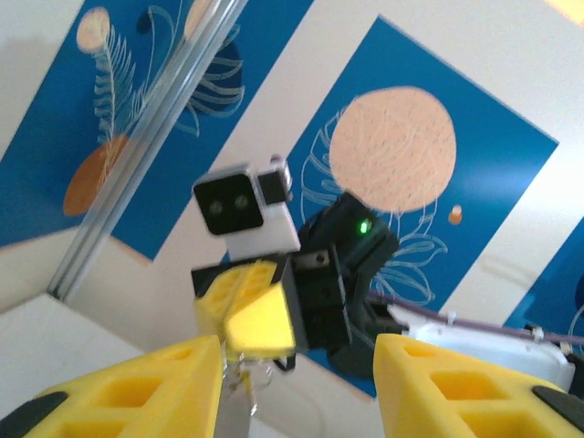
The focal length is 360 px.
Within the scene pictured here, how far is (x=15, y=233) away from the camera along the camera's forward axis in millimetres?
487

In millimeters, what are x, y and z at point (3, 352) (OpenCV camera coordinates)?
(-400, 185, 491)

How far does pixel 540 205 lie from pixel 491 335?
45.3 centimetres

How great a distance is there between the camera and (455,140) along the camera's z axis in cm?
67.2

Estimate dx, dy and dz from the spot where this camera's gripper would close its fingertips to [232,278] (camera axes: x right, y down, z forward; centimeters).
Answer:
(-3.8, 0.1, 12.2)

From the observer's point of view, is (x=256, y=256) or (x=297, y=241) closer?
(x=256, y=256)

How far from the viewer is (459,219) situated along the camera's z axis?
2.262ft

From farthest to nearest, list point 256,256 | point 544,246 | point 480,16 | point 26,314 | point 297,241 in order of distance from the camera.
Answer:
point 544,246
point 480,16
point 26,314
point 297,241
point 256,256

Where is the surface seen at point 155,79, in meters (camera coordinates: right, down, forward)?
(-0.229, -0.232, 0.596)

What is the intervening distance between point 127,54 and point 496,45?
628 mm

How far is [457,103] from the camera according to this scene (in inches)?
26.11

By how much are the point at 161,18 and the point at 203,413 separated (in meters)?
0.564

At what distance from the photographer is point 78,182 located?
562 millimetres

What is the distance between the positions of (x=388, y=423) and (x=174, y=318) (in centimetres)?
70.0

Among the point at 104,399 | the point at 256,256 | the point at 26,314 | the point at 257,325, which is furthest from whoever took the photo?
the point at 26,314

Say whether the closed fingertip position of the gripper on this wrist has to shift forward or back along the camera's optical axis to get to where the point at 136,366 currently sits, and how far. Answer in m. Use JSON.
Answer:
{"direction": "back", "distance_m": 0.020}

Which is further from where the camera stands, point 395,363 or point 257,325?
point 257,325

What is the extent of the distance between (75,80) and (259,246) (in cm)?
34.1

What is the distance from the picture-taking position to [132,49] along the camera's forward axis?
48.9cm

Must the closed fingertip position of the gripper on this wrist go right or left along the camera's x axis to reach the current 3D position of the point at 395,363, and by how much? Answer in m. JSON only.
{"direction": "right", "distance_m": 0.020}

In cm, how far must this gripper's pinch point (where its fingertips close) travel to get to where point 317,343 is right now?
14.4

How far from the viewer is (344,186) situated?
683mm

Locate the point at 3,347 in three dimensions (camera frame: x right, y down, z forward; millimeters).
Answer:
(-405, 180, 498)

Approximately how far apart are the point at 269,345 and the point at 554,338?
0.375m

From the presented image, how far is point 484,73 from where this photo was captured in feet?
2.153

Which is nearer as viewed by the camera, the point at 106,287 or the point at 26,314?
the point at 26,314

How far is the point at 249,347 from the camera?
167 mm
